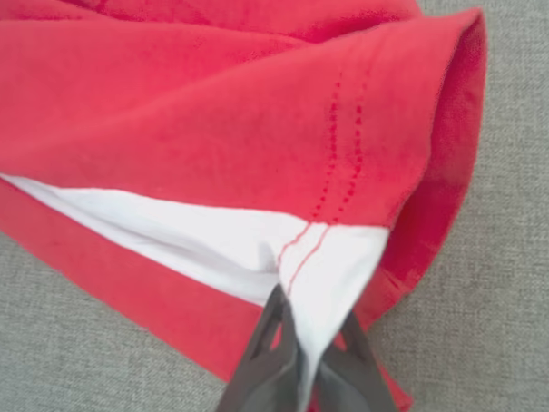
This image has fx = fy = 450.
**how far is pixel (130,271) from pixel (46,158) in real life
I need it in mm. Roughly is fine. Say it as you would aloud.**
thirty-nine millimetres

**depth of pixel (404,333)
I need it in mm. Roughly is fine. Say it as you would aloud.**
one hundred thirteen millimetres

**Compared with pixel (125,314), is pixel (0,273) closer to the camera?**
no

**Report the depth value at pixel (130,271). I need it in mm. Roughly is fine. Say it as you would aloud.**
one hundred thirty-eight millimetres

